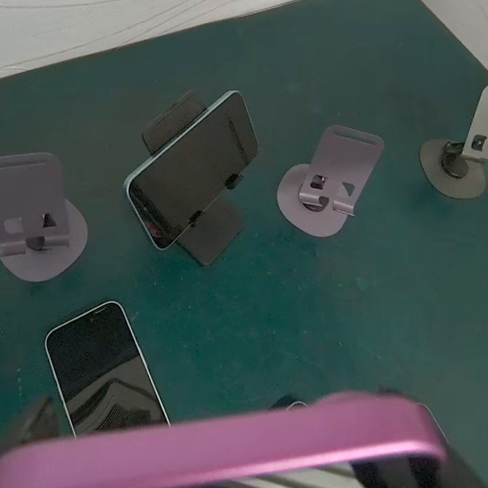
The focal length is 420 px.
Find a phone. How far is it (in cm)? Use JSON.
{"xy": [98, 364], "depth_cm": 36.5}
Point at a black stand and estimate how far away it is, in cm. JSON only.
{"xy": [214, 230], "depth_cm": 44.0}
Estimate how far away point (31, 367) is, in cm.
36.3
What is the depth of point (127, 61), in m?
0.540
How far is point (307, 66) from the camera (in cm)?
58.4
